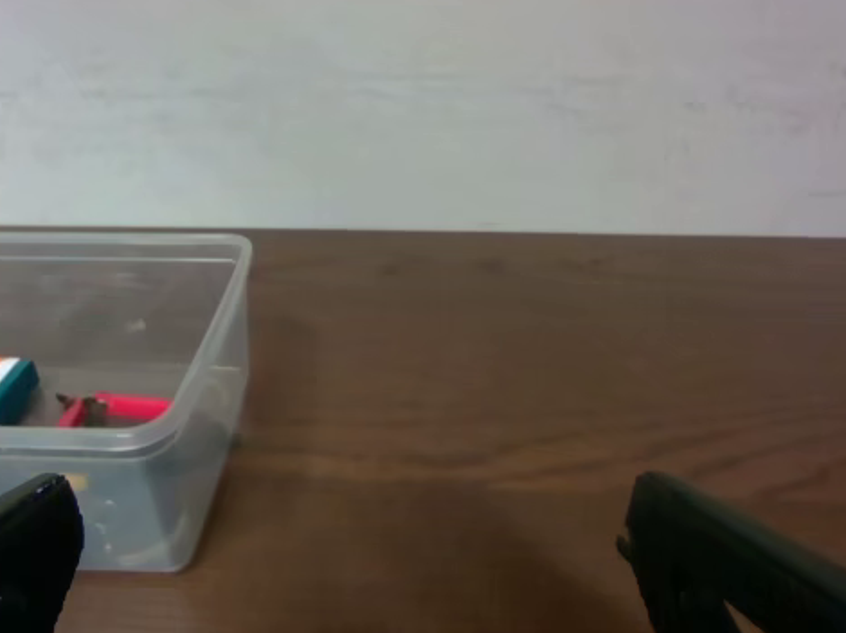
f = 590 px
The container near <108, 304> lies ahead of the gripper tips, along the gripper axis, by 0.30 meters.
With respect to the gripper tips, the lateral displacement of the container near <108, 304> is 0.16 meters left.
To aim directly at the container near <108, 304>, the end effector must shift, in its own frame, down.
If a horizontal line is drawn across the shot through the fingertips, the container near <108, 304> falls above it.
